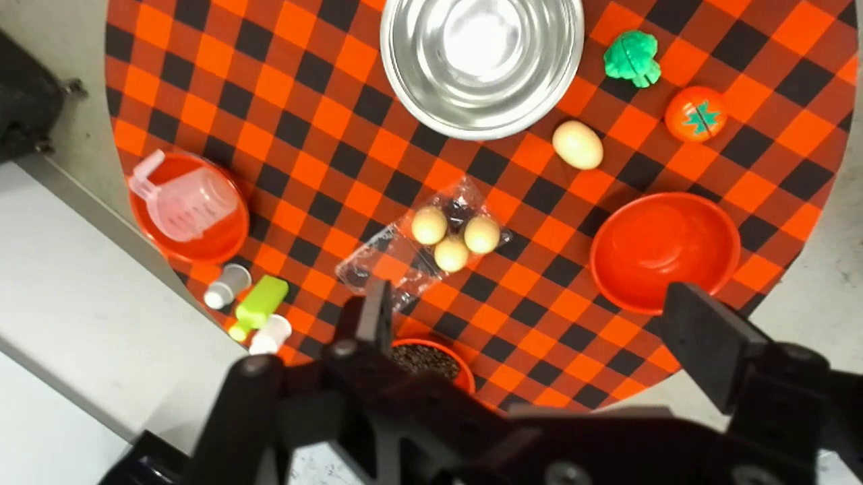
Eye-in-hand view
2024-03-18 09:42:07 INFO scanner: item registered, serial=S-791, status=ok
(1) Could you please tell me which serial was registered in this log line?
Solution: The registered serial is S-791.
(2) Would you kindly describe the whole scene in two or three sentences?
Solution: A checked red and black surface holds a shiny metal bowl, several red bowls, a loose egg and three more eggs in a clear plastic carton. A small green item and a round red one with a green mark sit to the right, while a clear measuring cup and some small containers are on the left. Dark gripper parts cover much of the bottom of the view.
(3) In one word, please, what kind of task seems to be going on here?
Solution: Cooking
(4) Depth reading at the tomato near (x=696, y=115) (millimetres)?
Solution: 521
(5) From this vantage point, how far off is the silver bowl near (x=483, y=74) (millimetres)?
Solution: 552
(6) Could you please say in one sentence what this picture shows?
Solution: It shows a round table with a red and black checked covering, seen from above past a dark gripper, with bowls, eggs and various small items on it.
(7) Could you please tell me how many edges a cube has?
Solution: A cube has 12 edges.
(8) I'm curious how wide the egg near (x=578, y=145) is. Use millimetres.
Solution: 63
